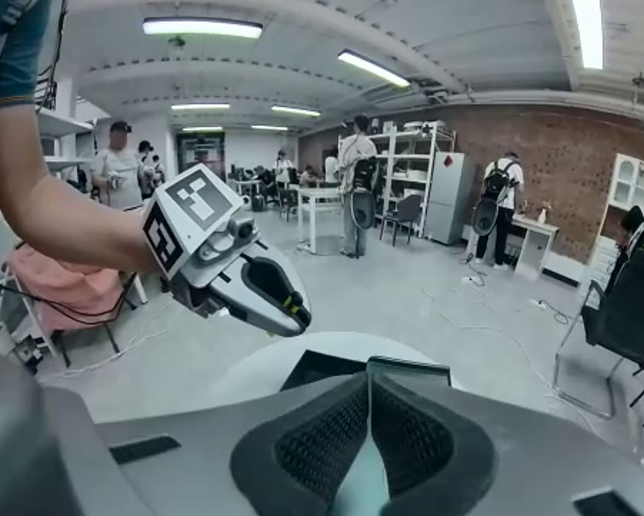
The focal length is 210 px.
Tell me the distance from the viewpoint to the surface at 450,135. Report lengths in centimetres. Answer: 371
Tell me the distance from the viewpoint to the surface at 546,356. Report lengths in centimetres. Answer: 108
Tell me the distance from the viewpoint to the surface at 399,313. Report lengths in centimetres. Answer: 187
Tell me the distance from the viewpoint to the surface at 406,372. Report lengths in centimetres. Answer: 33
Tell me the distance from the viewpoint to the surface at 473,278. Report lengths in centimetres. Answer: 244
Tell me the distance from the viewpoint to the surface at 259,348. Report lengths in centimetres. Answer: 157
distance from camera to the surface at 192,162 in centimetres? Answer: 683
